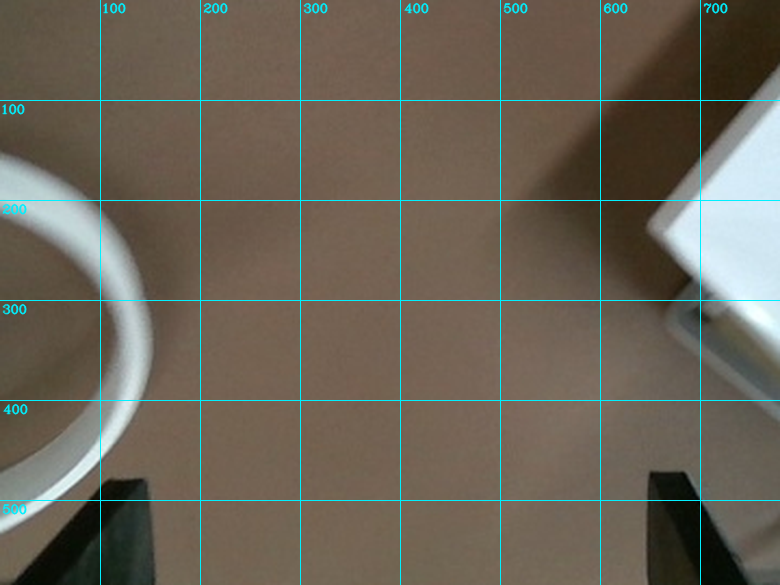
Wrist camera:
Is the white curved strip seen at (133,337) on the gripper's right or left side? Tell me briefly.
My answer: left.
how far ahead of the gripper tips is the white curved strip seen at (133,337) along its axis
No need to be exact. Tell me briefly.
Something like 164 mm.
